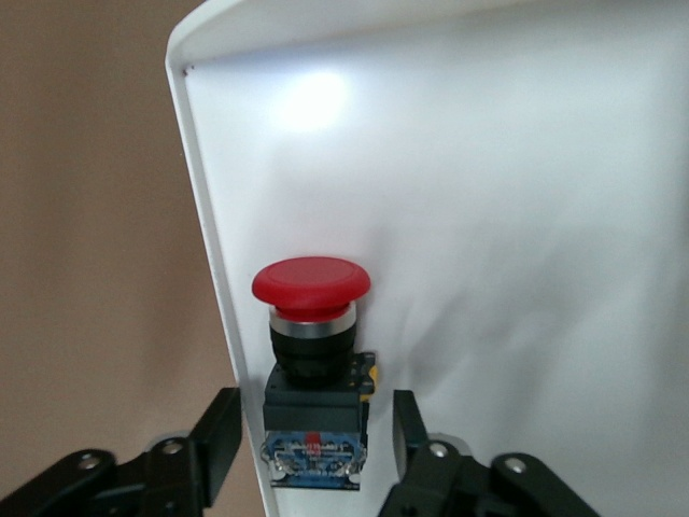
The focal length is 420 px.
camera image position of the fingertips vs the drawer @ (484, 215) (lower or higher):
lower
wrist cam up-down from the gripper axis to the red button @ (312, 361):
up: 1 in
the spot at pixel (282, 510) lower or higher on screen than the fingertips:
lower
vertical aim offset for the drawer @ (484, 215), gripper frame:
up: 3 in
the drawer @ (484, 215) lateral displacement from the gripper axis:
right: 2 in
